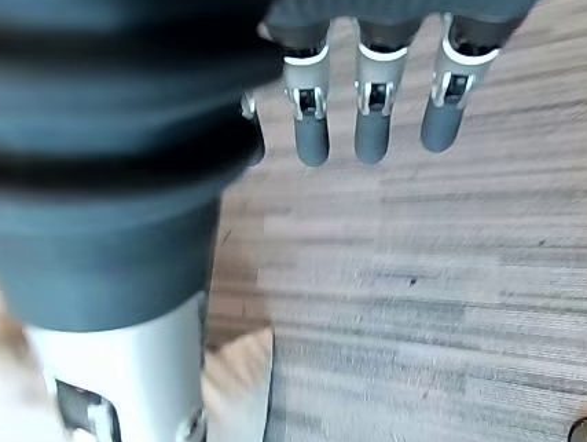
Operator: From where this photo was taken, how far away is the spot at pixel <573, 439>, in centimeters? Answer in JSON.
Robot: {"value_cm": 51.7}
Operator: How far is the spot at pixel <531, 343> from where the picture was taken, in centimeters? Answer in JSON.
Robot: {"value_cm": 56.7}
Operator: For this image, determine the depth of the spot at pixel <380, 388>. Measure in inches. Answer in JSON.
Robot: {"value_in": 25.4}
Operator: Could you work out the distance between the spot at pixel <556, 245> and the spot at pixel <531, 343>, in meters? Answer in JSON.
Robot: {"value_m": 0.133}
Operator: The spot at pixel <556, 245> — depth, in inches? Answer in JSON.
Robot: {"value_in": 22.7}
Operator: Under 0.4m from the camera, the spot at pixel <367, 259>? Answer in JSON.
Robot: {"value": false}
